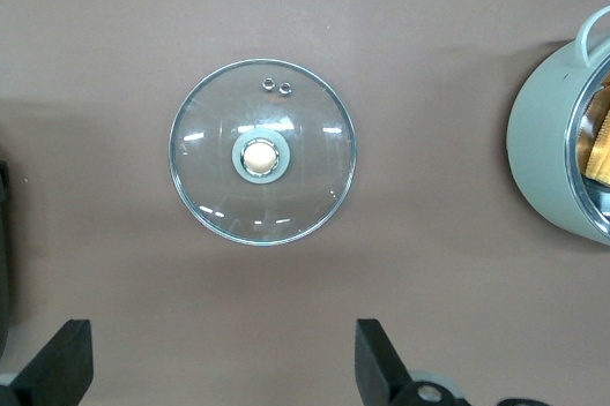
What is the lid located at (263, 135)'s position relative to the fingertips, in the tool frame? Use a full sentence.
In the end effector's own frame, reaching the lid located at (263, 135) takes a move of 2.3 centimeters right, 5.9 centimeters up and 38.0 centimeters forward.
